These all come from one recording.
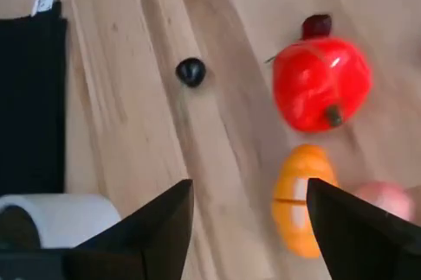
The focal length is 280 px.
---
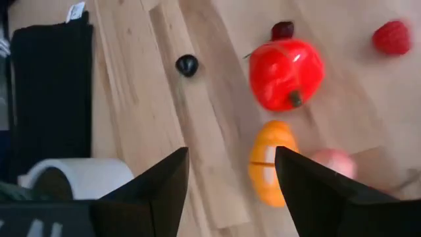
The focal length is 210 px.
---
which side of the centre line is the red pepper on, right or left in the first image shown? Right
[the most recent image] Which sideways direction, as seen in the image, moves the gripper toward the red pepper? Right
